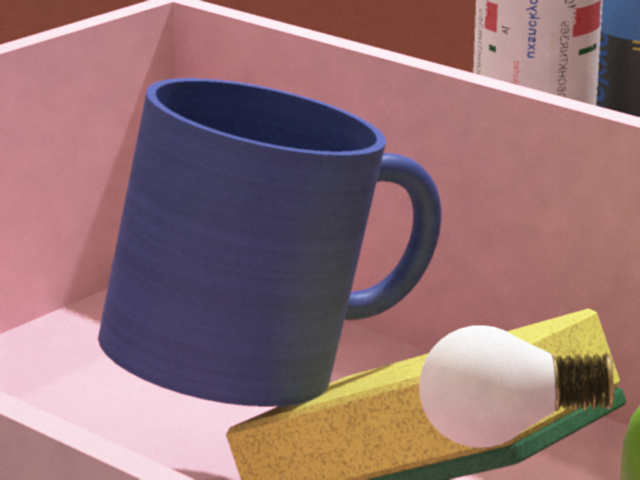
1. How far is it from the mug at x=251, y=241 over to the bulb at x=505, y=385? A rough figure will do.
~10 cm
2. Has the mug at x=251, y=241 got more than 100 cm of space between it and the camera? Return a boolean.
false
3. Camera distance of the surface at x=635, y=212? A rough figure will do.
~75 cm
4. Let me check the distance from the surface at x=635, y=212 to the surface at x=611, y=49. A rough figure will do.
~19 cm
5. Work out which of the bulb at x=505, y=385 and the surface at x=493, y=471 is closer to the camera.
the bulb at x=505, y=385
